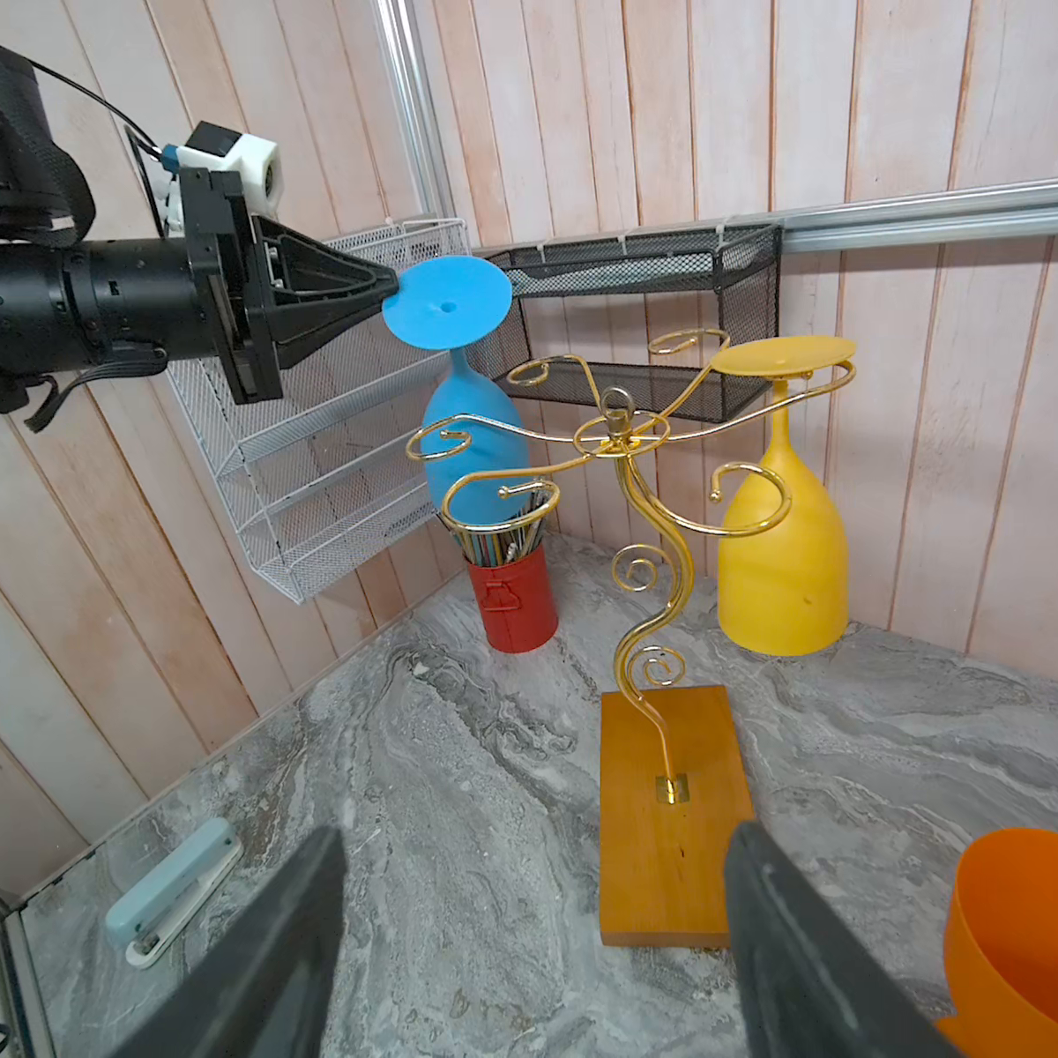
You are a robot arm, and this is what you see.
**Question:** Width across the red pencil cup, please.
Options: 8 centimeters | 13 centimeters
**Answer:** 8 centimeters

